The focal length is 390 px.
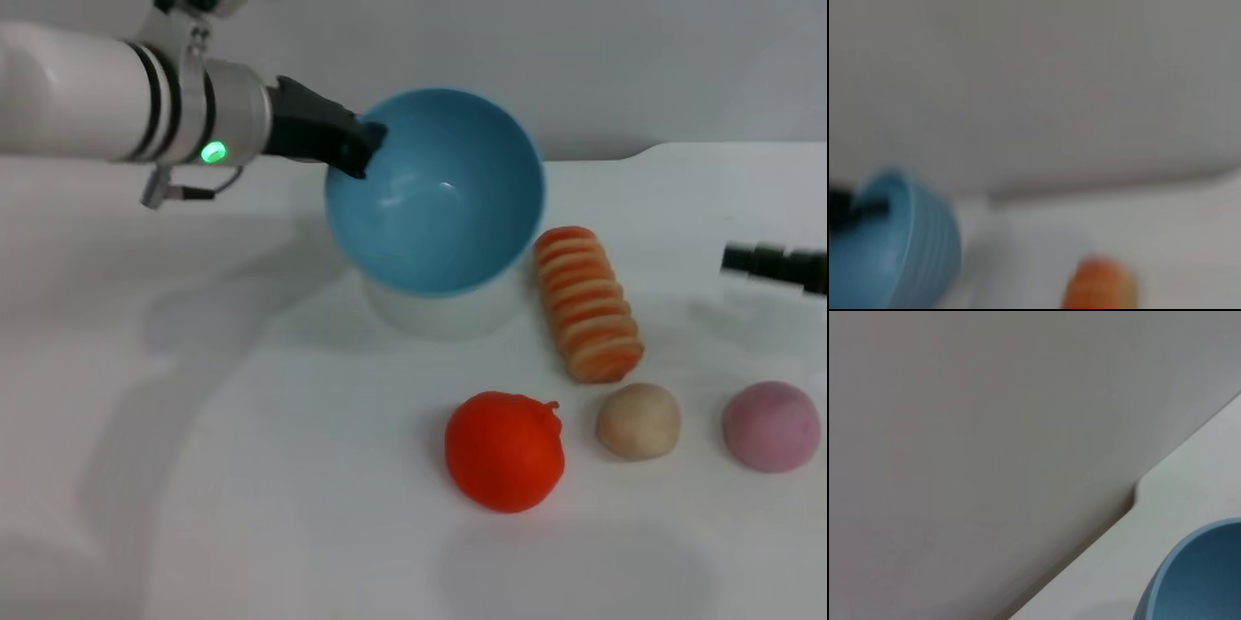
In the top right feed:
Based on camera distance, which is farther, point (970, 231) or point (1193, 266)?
point (970, 231)

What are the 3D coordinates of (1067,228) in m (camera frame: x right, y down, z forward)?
(0.036, 0.094, 0.500)

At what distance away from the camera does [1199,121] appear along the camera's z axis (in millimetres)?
383

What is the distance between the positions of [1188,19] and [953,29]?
22.1 centimetres

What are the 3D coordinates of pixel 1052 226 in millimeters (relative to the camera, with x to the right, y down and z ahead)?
(18, 94, 517)

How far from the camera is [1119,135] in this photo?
0.426 m

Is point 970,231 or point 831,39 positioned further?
point 970,231

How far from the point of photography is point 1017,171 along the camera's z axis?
0.519 metres

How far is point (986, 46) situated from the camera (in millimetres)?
395

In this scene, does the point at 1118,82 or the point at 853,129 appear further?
the point at 853,129

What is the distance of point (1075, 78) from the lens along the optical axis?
0.389 m

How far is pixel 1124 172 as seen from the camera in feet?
1.525

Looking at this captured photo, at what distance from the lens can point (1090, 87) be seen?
393mm

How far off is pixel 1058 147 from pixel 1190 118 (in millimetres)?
150

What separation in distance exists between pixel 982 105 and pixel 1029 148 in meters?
0.078

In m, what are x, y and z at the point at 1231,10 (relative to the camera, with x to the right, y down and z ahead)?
(0.148, -0.112, 0.305)

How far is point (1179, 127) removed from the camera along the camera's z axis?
395 millimetres

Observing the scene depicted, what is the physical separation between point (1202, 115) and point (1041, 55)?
16.5 centimetres

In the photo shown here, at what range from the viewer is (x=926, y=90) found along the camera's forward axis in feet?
1.517

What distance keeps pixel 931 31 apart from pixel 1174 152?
0.284 meters

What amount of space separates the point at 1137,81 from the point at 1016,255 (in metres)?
0.271
